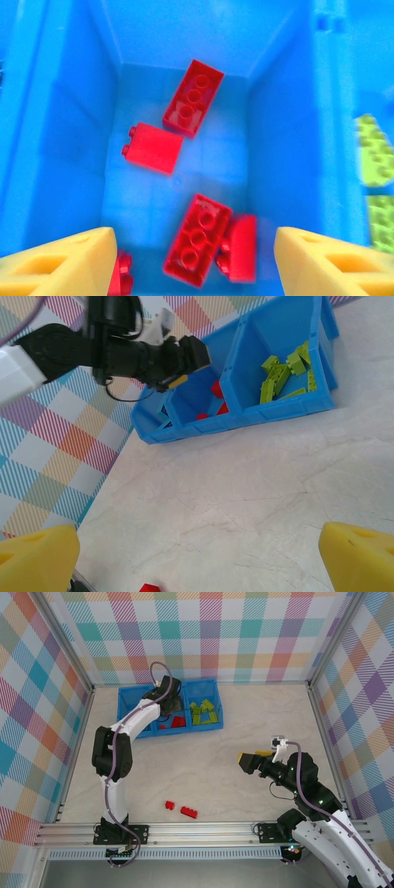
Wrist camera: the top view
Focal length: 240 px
### To center the blue containers seen at <184, 30> on the gripper's axis, what sideways and vertical motion is required?
1: left by 0 inches / up by 3 inches 2: left by 0 inches / down by 3 inches
1

### what is distance of the blue containers seen at <184, 30> to the camera
1: 7 inches 2: 3 inches 3: 5 inches
1

### Along the approach direction, how far is the red legos seen at <192, 98> past the fingertips?
1: 6 inches 2: 9 inches 3: 4 inches
1

### aligned with the red legos seen at <192, 98> within 1.2 inches?
1: No 2: Yes
2

